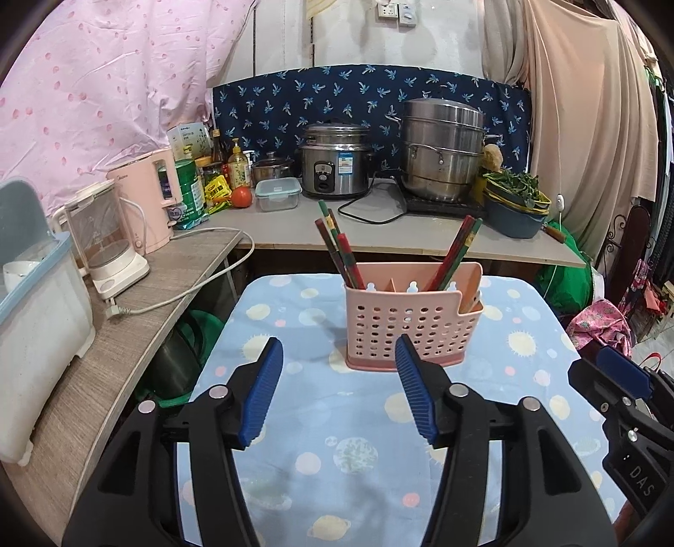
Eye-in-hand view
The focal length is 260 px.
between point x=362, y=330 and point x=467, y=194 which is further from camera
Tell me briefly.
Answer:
My answer is point x=467, y=194.
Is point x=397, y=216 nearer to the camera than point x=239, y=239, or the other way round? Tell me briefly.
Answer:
The closer one is point x=239, y=239.
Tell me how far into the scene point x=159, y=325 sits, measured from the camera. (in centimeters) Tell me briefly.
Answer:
33.6 centimeters from the camera.
